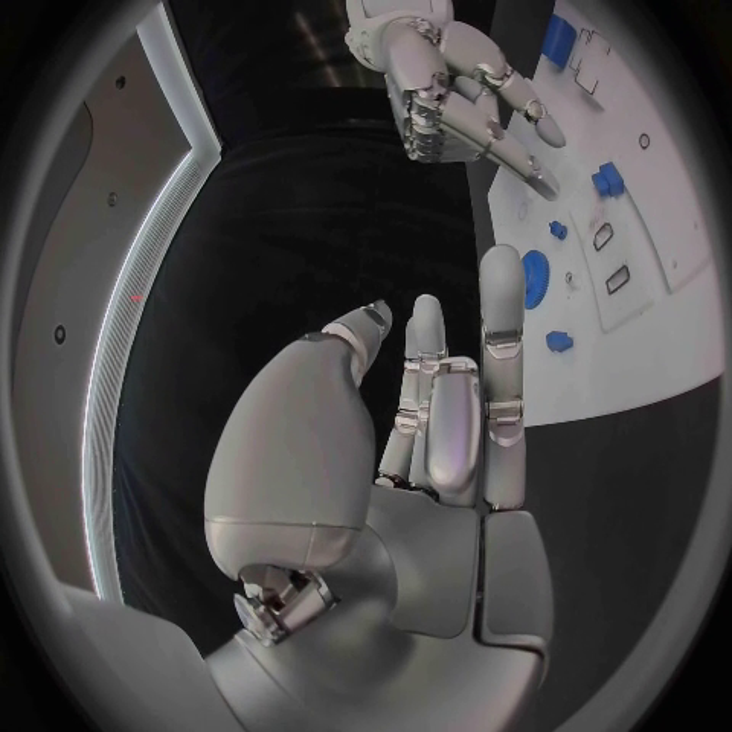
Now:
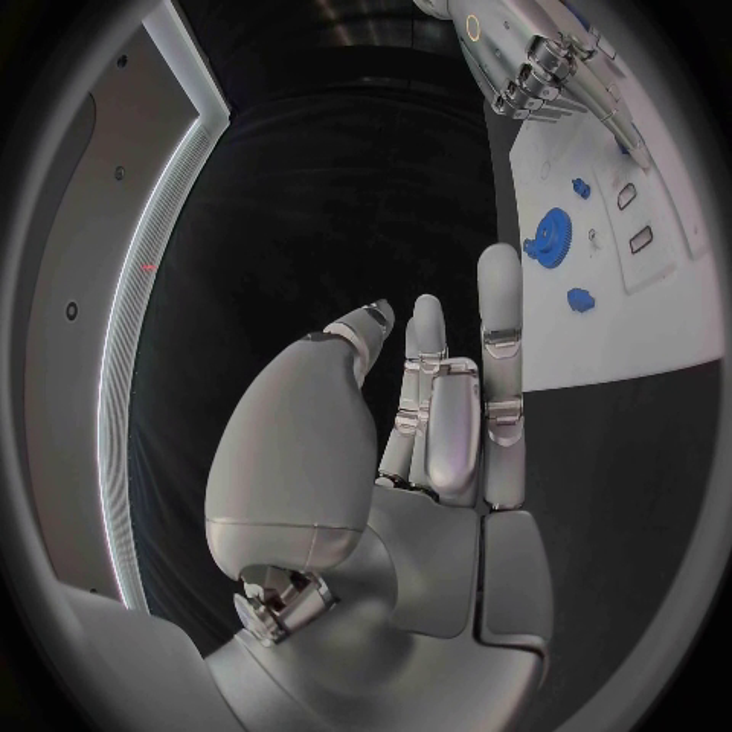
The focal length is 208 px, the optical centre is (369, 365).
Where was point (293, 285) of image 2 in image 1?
[280, 324]
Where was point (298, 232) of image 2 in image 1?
[285, 270]
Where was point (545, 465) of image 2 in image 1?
[527, 499]
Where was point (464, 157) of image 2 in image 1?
[446, 195]
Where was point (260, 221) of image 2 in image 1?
[248, 258]
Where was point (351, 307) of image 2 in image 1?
hidden
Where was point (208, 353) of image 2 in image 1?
[194, 387]
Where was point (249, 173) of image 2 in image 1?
[239, 207]
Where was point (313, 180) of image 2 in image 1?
[300, 219]
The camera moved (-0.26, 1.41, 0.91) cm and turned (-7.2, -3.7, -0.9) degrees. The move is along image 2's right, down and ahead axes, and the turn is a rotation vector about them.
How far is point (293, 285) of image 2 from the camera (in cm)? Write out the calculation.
Match in image 1: (280, 324)
Lens distortion: too large to triangulate
Estimated depth ≈ 66.7 cm
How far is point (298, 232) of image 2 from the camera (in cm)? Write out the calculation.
Match in image 1: (285, 270)
Lens distortion: too large to triangulate
Estimated depth ≈ 68.7 cm
